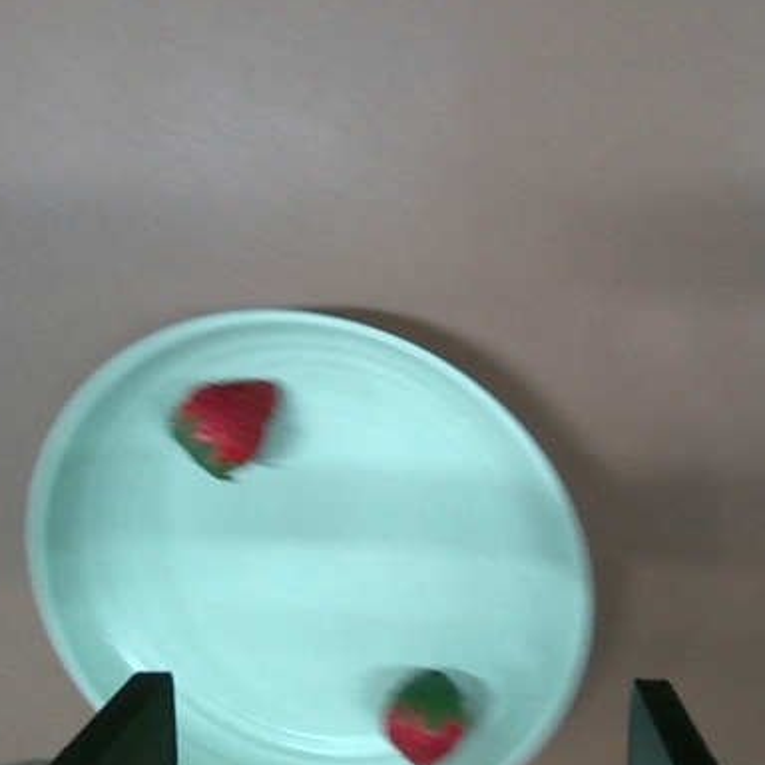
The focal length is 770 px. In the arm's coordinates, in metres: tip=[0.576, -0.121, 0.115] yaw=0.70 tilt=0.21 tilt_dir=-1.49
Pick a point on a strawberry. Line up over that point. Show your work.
Strawberry: at (222, 417)
Where the gripper would land: (463, 523)
Gap right in the image: about -0.074 m
Gap up in the image: about 0.044 m
Image right, in the arm's axes = (cos(yaw), sin(yaw)) = (cos(0.70), sin(0.70)) = (0.765, 0.644)
Image up, in the arm's axes = (-sin(yaw), cos(yaw)) = (-0.644, 0.765)
Move = gap right * image right + gap up * image up = -0.074 * (0.765, 0.644) + 0.044 * (-0.644, 0.765) = (-0.085, -0.014) m
Goal = tip + move = (0.576, -0.121) + (-0.085, -0.014) = (0.491, -0.135) m
Distance to move = sqrt((-0.085)^2 + (-0.014)^2) = 0.086 m
Lined up before moving (within 0.02 m)? 0.086 >= 0.02, so no
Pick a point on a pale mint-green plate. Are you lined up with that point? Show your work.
Pale mint-green plate: at (399, 536)
Where the gripper would land: (463, 523)
Gap right in the image: about -0.023 m
Gap up in the image: about -0.006 m
Image right, in the arm's axes = (cos(yaw), sin(yaw)) = (cos(0.70), sin(0.70)) = (0.765, 0.644)
Image up, in the arm's axes = (-sin(yaw), cos(yaw)) = (-0.644, 0.765)
Move = gap right * image right + gap up * image up = -0.023 * (0.765, 0.644) + (-0.006) * (-0.644, 0.765) = (-0.014, -0.019) m
Goal = tip + move = (0.576, -0.121) + (-0.014, -0.019) = (0.562, -0.140) m
Distance to move = sqrt((-0.014)^2 + (-0.019)^2) = 0.024 m
Lined up (within 0.02 m)? 0.024 >= 0.02, so no
